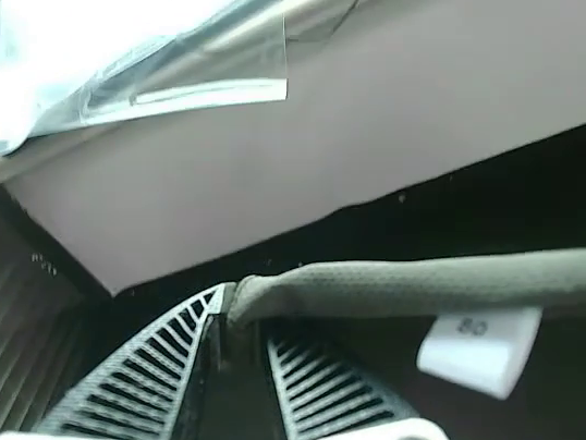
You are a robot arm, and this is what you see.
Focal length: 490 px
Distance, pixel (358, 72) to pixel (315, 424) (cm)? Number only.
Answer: 54.3
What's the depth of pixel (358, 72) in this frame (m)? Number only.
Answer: 0.580
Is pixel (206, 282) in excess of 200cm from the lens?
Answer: No
